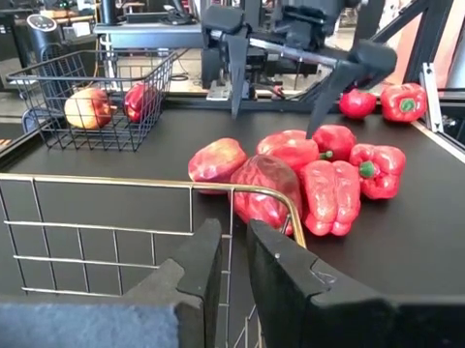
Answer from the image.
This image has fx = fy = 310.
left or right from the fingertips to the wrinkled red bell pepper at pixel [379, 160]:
Right
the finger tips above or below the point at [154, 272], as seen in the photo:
Above
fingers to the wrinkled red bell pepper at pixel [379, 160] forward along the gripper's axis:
26 cm
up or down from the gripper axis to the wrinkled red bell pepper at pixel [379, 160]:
Down
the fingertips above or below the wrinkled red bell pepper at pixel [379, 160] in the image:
Below
